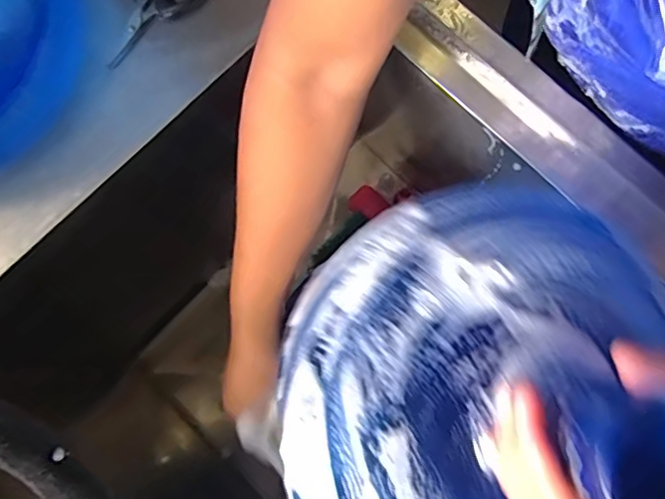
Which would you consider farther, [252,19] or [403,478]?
[252,19]

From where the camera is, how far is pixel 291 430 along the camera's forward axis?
0.30 m

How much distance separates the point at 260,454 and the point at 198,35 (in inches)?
13.66

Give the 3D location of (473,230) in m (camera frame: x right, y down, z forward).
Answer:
(0.077, -0.010, 0.304)

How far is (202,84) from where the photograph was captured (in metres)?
0.44

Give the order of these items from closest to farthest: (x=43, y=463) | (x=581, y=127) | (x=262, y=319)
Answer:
(x=43, y=463)
(x=581, y=127)
(x=262, y=319)

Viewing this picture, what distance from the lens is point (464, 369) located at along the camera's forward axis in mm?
282

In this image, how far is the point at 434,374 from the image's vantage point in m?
0.28

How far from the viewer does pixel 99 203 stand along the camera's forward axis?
1.490 feet

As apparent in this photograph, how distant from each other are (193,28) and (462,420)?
1.173 feet

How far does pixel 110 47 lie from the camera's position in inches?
17.78

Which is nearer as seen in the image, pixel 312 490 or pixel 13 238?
pixel 312 490

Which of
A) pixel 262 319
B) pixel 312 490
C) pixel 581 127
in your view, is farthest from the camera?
pixel 262 319

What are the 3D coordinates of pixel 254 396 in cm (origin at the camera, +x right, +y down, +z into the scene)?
(-6.4, 12.5, 49.5)

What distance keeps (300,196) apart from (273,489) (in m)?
0.47

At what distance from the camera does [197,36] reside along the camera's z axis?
452mm

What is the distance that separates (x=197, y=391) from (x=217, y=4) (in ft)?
1.52

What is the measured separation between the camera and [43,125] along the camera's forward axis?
42.7 centimetres

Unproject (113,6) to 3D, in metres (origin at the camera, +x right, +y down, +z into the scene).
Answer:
(-0.168, -0.189, 0.459)

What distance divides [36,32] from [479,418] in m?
0.37

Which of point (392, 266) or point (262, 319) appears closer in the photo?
point (392, 266)

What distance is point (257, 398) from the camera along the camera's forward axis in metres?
0.49

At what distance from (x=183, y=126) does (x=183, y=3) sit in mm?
97
